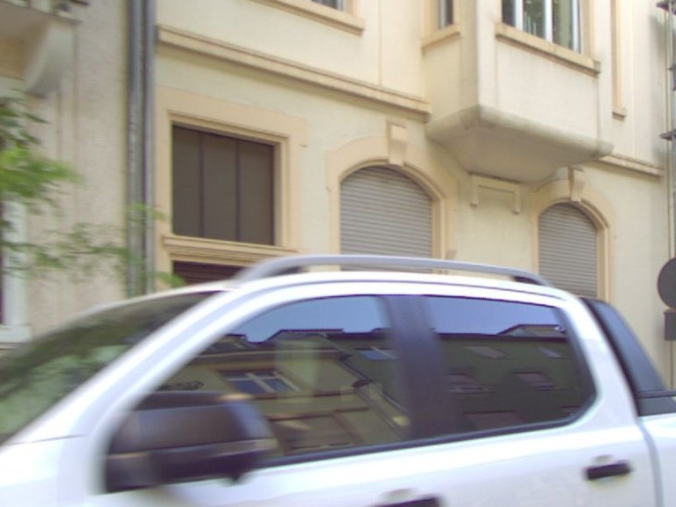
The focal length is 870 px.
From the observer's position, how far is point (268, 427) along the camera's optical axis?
3.14m

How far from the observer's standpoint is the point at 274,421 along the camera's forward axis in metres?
3.13

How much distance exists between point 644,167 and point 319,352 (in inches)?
493

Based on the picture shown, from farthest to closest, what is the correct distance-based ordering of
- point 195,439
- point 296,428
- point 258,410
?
point 195,439 → point 258,410 → point 296,428

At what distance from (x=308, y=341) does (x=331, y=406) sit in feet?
1.93

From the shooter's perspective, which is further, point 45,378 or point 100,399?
point 45,378

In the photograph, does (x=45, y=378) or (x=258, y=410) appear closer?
(x=45, y=378)

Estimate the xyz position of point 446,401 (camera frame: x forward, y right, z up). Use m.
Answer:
(2.49, 0.31, -0.41)

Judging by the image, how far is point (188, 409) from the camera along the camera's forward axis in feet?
11.5

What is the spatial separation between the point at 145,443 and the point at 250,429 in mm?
455

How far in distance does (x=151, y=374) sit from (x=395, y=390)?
31.6 inches

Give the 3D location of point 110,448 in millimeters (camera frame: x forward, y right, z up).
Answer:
(3287, -864, -715)

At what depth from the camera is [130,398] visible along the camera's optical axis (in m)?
1.85

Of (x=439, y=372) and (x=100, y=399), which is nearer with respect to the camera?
(x=100, y=399)

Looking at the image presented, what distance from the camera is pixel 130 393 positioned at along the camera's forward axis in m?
1.86

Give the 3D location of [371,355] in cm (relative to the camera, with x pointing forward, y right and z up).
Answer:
(257, 10, -29)

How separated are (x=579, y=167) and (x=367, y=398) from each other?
1049 cm

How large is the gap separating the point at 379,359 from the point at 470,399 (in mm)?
283

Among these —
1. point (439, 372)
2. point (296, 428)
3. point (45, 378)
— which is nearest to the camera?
point (45, 378)

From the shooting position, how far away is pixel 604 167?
13.0 m

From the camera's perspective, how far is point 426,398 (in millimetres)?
2361

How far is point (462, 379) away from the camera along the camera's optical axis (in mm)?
2574

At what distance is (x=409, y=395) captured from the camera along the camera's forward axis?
2374 mm
